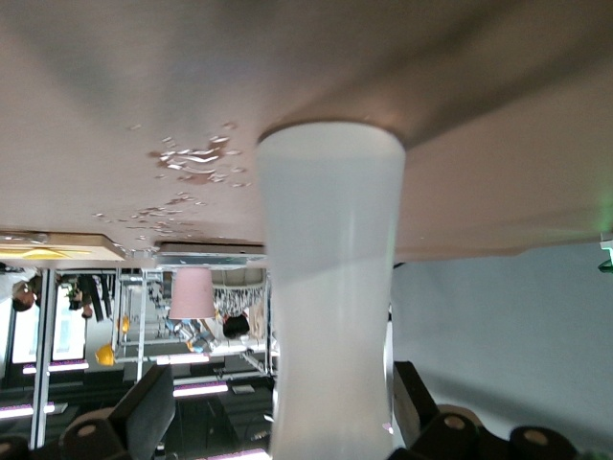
(1) How far away from the fingertips is the bottle @ (330, 287) (millimeters)? Number only.
Solution: 45
